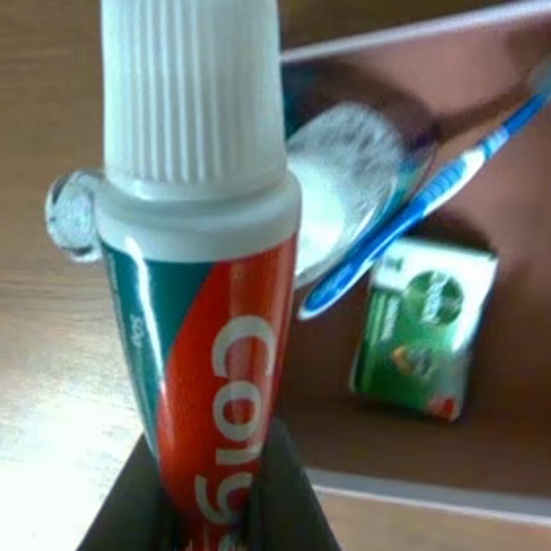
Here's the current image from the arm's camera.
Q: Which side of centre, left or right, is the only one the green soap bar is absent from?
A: Left.
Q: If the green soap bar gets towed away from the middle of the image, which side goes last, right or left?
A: Left.
